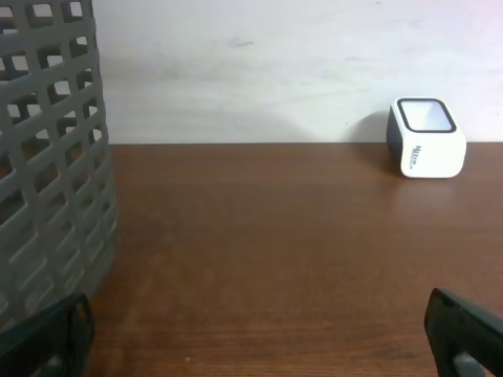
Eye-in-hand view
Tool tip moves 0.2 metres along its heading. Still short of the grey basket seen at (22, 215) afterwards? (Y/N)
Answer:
N
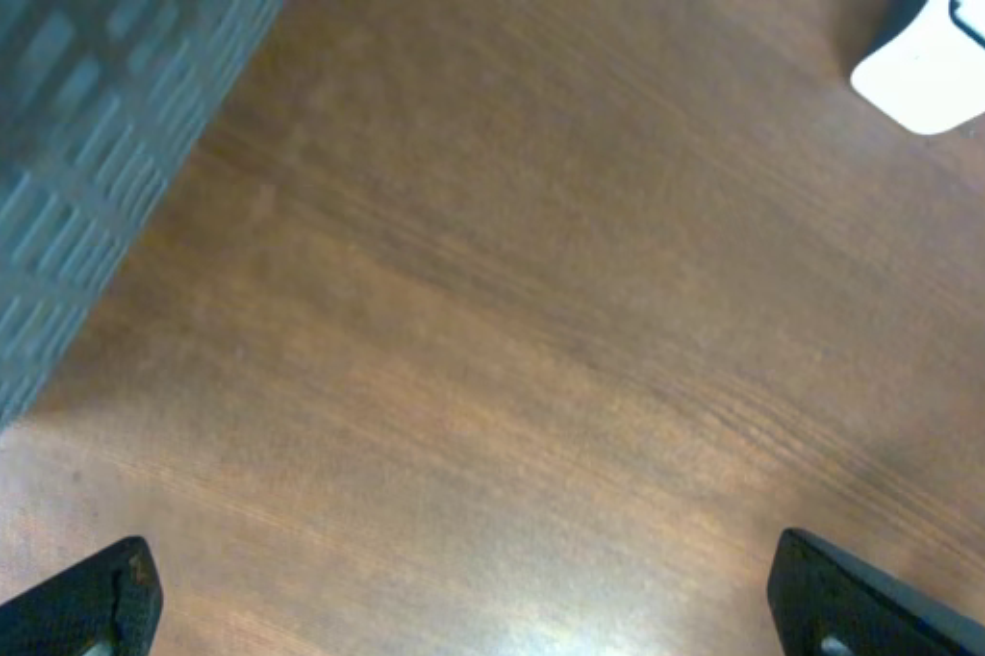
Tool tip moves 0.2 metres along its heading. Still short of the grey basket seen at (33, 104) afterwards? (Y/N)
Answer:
N
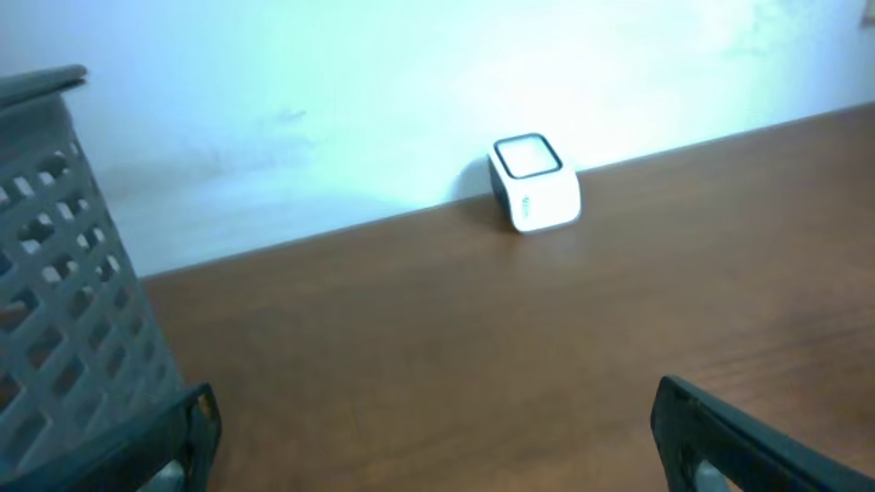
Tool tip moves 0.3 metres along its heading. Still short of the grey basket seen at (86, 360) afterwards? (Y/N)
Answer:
N
